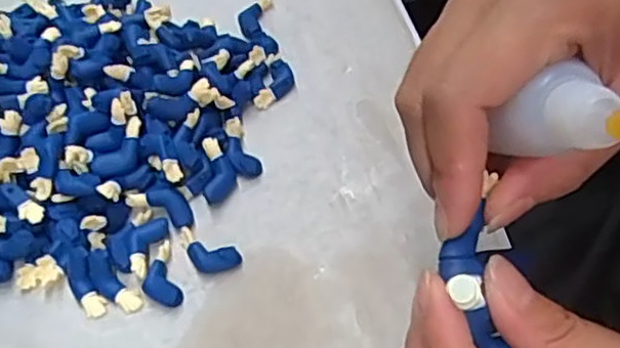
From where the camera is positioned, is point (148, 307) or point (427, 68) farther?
point (148, 307)

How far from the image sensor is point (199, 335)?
27.2 centimetres

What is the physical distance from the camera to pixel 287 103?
13.24 inches

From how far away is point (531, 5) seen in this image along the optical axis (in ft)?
0.55

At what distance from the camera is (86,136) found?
0.31m

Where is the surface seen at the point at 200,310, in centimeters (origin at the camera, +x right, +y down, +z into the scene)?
(-4.2, 5.3, 27.8)

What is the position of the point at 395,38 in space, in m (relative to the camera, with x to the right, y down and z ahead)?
(0.043, -0.068, 0.350)

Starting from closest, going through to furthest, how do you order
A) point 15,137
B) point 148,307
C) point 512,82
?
point 512,82 < point 148,307 < point 15,137

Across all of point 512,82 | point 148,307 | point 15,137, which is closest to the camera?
point 512,82

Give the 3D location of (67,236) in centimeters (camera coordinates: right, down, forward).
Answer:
(-9.7, 2.5, 29.4)

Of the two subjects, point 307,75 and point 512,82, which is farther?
point 307,75

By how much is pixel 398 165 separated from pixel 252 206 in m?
0.07

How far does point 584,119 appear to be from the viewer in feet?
0.51

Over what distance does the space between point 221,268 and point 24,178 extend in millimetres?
92

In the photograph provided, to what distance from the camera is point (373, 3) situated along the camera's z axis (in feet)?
1.21

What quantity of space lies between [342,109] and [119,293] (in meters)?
0.13

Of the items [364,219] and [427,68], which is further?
[364,219]

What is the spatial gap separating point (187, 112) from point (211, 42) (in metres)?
0.05

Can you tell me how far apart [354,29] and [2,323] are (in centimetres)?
20.8

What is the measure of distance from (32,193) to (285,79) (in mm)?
122

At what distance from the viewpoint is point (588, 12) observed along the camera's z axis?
167 millimetres

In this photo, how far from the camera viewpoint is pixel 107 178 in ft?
0.97

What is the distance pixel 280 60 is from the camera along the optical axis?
0.35m
